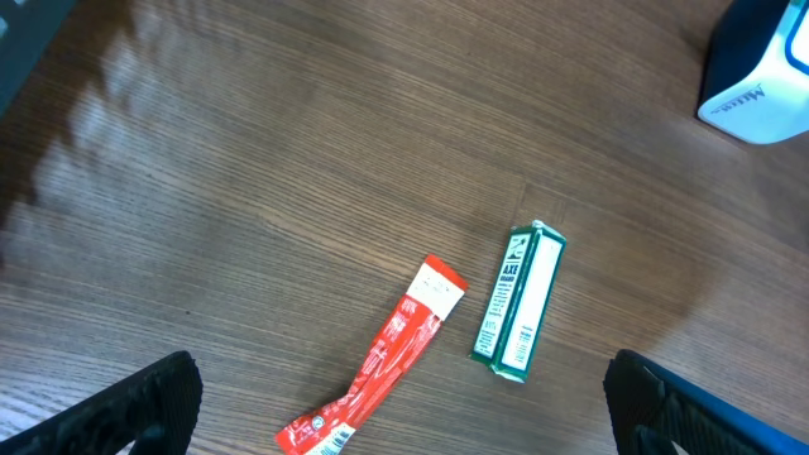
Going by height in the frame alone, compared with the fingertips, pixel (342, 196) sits higher.
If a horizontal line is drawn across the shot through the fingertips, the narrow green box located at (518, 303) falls above it.
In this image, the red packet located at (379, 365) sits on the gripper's left.
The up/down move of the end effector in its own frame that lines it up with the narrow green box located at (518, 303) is 8.3 cm down.
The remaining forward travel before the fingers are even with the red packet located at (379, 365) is 11.5 cm.
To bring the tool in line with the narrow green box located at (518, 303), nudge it right.
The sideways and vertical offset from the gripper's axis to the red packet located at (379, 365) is 1.5 cm left and 11.1 cm down.
